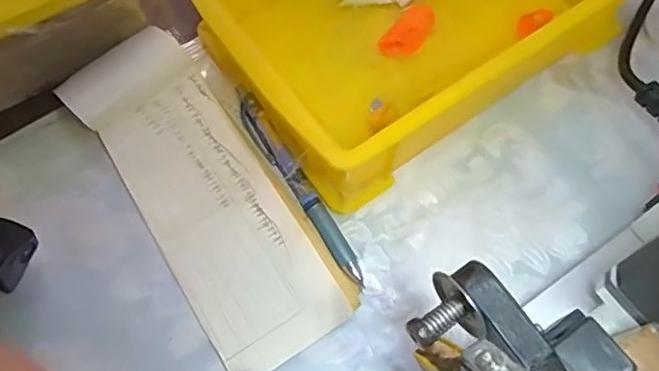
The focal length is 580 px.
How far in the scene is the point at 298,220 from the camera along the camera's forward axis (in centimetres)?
33.1

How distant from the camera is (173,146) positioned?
1.155 feet

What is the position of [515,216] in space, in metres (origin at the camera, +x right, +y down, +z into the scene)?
(0.106, 0.017, 0.343)

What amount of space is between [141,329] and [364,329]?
11.9 cm

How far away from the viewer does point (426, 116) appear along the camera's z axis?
0.937ft

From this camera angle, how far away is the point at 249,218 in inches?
12.99

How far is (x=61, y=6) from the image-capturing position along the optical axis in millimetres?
309

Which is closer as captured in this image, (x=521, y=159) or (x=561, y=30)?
(x=561, y=30)

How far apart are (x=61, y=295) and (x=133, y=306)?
1.72 inches

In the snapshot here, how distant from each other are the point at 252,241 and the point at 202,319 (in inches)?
1.94

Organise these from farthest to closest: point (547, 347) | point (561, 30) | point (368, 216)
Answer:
1. point (368, 216)
2. point (561, 30)
3. point (547, 347)

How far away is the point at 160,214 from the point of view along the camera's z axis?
0.336 metres

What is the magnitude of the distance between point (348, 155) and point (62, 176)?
0.614 ft

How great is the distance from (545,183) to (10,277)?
0.301 m

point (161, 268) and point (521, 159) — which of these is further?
point (521, 159)

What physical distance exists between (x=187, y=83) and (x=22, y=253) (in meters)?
0.138

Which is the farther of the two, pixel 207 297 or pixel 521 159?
pixel 521 159

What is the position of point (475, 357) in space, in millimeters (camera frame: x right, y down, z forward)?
(45, 53, 189)

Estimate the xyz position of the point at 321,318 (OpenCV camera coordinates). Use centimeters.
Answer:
(-0.5, 6.9, 31.1)

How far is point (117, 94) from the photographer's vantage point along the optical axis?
339 millimetres

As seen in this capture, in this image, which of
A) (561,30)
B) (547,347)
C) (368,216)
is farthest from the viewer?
(368,216)

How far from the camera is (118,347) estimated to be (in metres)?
0.307

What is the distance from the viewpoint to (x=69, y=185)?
1.136ft
